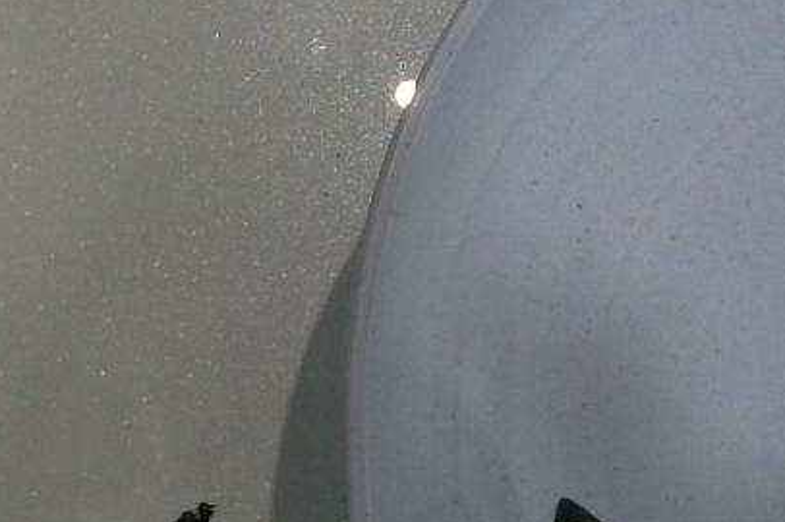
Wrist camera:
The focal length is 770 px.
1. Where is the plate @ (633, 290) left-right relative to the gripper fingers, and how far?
0.044 m right
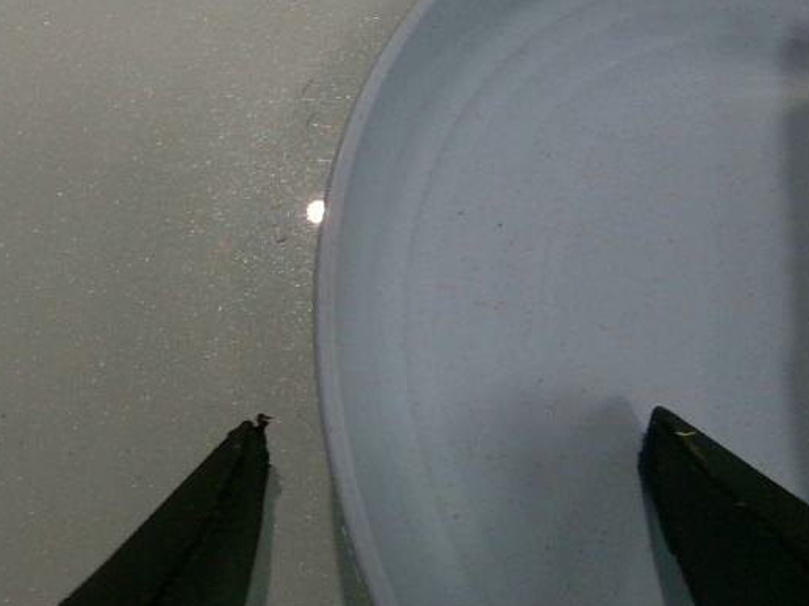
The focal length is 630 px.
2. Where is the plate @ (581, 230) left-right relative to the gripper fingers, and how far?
0.030 m right
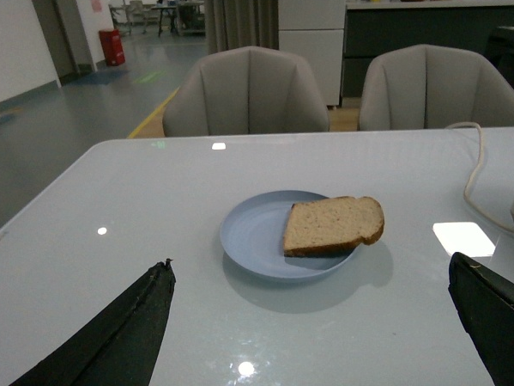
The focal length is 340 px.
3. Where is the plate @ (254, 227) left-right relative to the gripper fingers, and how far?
0.033 m left
